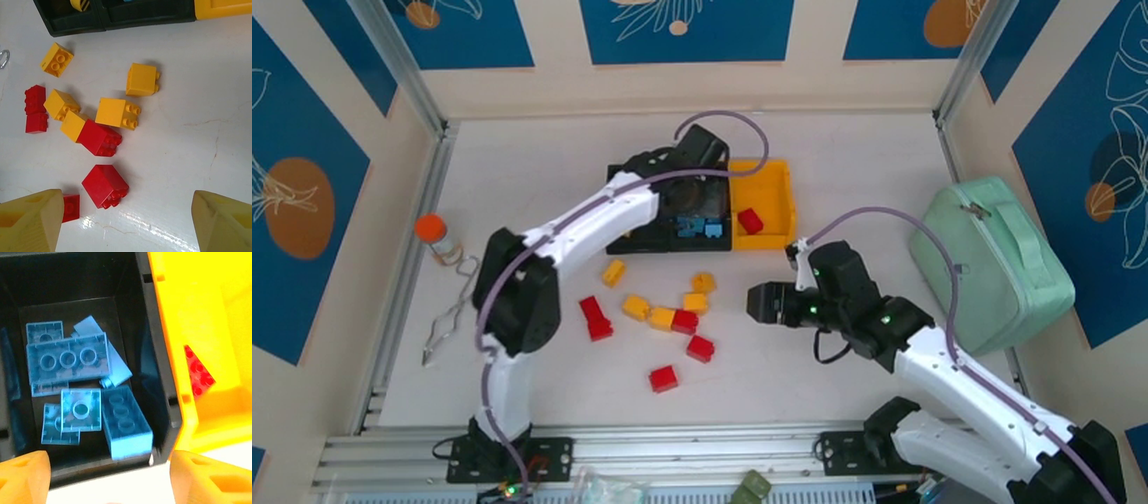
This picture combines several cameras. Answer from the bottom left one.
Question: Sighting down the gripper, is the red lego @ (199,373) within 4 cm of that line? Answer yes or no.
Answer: no

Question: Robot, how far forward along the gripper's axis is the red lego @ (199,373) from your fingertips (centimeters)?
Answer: 13.1

